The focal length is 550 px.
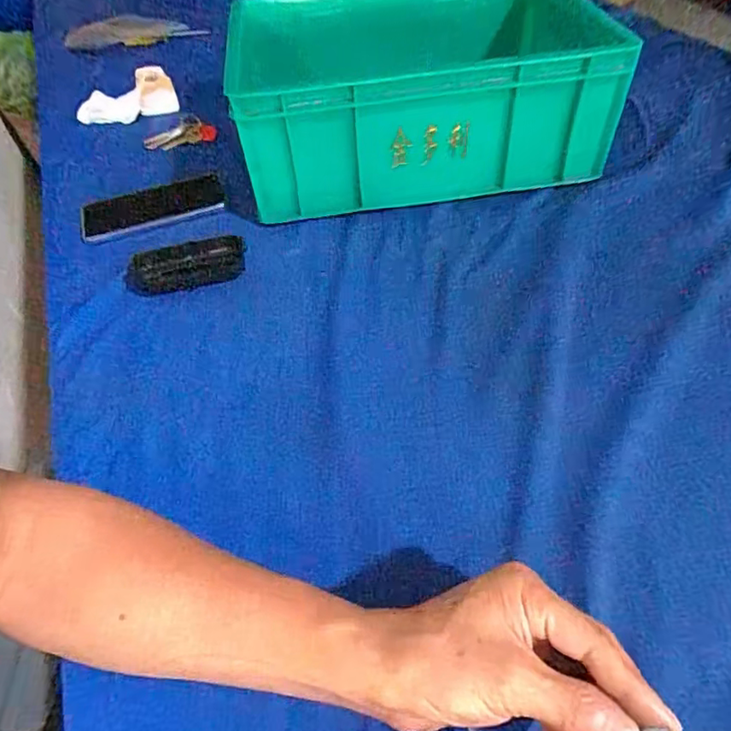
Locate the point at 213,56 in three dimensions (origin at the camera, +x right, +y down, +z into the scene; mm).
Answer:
(-290, -590, 1046)

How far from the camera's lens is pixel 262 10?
0.78 metres

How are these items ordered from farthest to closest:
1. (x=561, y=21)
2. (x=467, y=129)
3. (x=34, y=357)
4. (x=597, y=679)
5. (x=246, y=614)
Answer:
1. (x=34, y=357)
2. (x=561, y=21)
3. (x=467, y=129)
4. (x=246, y=614)
5. (x=597, y=679)

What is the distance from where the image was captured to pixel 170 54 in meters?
1.06

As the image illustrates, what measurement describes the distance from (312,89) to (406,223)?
167 mm

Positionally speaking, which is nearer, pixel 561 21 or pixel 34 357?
pixel 561 21

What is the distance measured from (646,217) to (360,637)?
1.714 ft

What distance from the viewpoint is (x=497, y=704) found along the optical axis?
0.796ft

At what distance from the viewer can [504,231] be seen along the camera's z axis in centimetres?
57.5

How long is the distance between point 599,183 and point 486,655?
534mm

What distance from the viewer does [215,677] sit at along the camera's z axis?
0.30m

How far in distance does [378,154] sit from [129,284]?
29.4 centimetres

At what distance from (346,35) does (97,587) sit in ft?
2.64

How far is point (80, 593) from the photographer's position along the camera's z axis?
0.30m

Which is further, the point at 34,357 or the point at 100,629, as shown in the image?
the point at 34,357

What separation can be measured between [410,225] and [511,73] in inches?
6.77

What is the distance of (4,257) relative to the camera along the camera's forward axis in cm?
101.5

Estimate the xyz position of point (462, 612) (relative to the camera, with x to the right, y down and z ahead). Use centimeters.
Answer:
(4.7, 12.0, 26.6)

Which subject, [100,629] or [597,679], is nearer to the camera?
[597,679]

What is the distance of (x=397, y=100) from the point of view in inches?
20.55

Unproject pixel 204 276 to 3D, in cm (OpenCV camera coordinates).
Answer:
(-16.5, -9.1, 56.1)

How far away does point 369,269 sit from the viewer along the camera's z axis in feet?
1.94

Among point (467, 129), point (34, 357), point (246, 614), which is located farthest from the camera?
point (34, 357)
